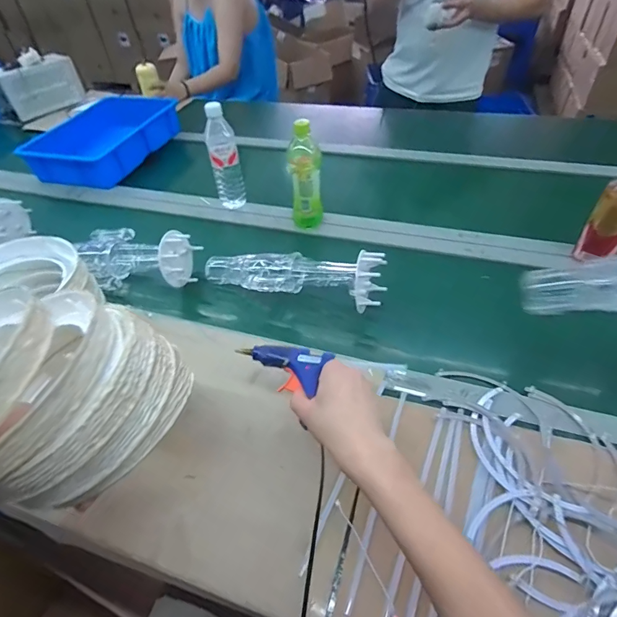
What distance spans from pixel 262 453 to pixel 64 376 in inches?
11.03

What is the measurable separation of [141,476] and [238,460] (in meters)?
0.127

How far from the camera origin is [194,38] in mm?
1656

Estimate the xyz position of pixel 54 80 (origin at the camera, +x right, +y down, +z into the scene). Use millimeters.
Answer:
(-953, -855, 1479)

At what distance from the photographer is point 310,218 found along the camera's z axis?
85.0 cm

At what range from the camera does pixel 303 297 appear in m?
0.789

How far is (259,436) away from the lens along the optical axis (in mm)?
543

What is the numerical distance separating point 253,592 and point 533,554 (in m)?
0.300

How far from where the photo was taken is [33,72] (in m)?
1.407

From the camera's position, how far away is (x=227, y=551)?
0.465 metres

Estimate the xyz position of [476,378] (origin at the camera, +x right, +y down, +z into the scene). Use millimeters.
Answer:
(252, 104, 590)

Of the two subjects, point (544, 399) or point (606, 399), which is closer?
point (544, 399)

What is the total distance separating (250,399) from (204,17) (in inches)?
65.14

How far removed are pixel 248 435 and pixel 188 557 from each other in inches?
6.06

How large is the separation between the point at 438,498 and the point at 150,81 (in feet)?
5.067

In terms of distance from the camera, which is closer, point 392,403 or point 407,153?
point 392,403

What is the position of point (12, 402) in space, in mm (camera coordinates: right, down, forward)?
(-243, 77, 324)

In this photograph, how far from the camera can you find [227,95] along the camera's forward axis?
1.680 meters

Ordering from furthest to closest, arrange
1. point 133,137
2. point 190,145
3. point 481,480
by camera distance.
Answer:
point 190,145 → point 133,137 → point 481,480

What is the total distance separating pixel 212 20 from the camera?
1548 millimetres

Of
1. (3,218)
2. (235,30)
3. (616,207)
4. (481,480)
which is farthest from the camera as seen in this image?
(235,30)

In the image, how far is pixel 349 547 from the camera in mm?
437
